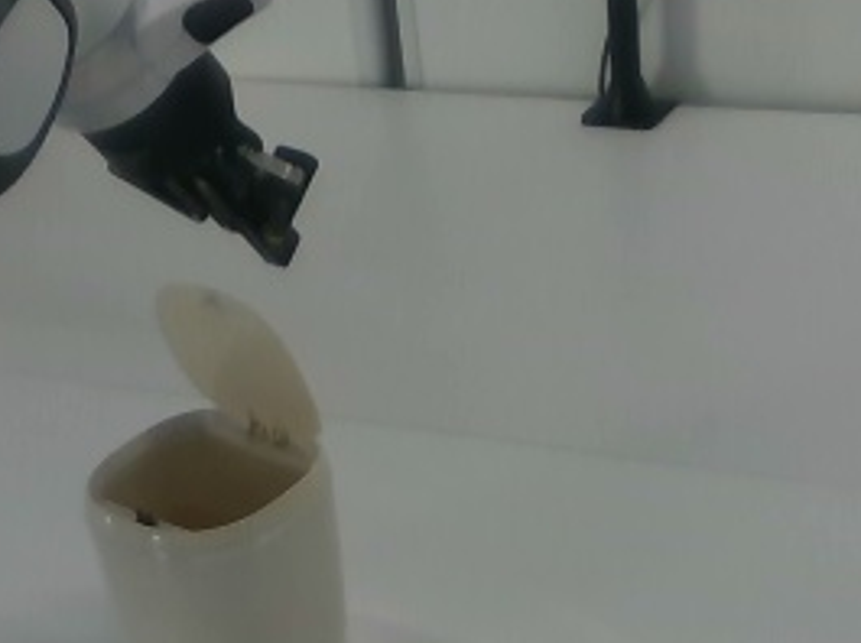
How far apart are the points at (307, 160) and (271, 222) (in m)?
0.050
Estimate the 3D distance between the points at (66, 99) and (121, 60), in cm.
3.3
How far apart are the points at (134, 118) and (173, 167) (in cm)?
3.6
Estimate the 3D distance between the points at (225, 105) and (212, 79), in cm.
1.6
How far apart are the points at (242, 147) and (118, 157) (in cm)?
6.4
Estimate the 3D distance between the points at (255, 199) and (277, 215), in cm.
4.0
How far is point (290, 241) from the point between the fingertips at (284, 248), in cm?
1.8
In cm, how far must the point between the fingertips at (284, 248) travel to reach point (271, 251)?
2.2
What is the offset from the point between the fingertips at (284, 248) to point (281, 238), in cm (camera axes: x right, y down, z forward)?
-0.1, -0.1, -2.9
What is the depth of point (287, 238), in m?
1.068
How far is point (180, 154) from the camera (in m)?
0.957
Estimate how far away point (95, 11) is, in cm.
87.0
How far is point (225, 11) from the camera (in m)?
0.900
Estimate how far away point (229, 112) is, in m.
0.967
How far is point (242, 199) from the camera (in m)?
1.027
